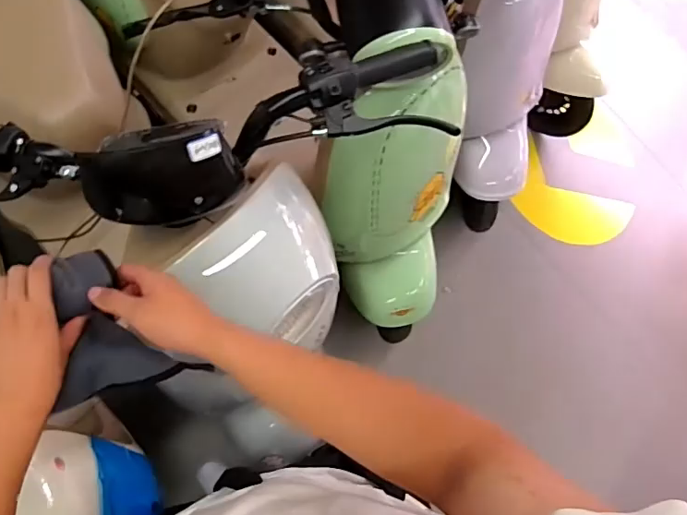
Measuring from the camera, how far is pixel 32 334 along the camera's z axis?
0.455 metres

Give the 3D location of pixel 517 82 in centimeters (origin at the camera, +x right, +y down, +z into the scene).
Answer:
(44.1, -42.8, 132.8)

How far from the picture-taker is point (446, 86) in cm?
103.6

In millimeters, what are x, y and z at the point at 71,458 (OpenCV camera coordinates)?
(-366, 283, 683)

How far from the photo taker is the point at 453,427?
0.396 meters

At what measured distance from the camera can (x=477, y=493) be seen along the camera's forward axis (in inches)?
14.09

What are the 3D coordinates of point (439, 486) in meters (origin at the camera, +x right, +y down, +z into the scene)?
(0.074, 0.173, 0.402)

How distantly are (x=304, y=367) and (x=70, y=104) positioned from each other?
0.766 metres

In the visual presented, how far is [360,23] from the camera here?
2.465 feet

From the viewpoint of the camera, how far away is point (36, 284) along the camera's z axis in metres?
0.479

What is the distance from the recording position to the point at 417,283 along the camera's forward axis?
134.1cm

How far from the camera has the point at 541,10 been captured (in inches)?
46.16

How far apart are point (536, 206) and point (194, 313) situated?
1658mm

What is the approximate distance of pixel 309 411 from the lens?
45.5 centimetres

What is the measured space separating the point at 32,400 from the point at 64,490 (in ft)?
1.007
